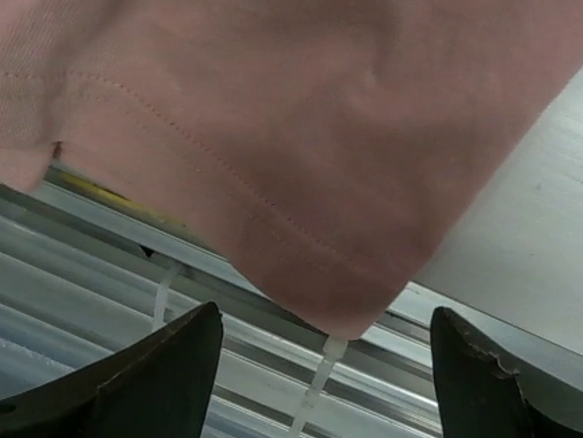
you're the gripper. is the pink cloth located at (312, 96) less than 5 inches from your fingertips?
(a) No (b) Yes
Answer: b
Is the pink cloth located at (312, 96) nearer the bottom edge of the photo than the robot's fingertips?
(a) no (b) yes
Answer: a
